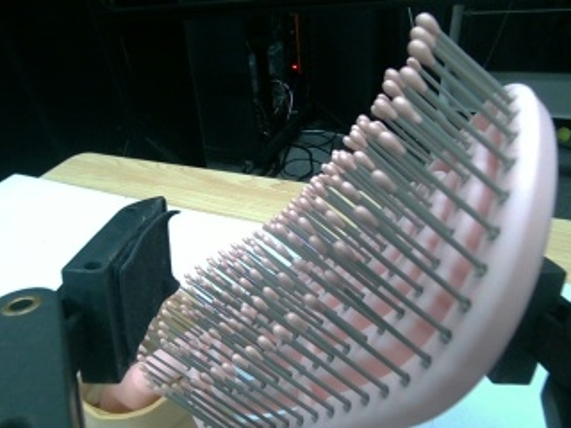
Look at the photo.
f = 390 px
The estimated depth of the spot at pixel (x=530, y=66) from the camera is 4.3ft.
In camera coordinates, the spot at pixel (x=166, y=97) has a depth of 4.4ft.
Seen from the camera, the spot at pixel (x=170, y=98) lies at a depth of 4.4ft.
The estimated depth of the spot at pixel (x=311, y=152) from the camera is 5.9ft.
The distance between the lens and the spot at pixel (x=256, y=223) is 1.1ft.
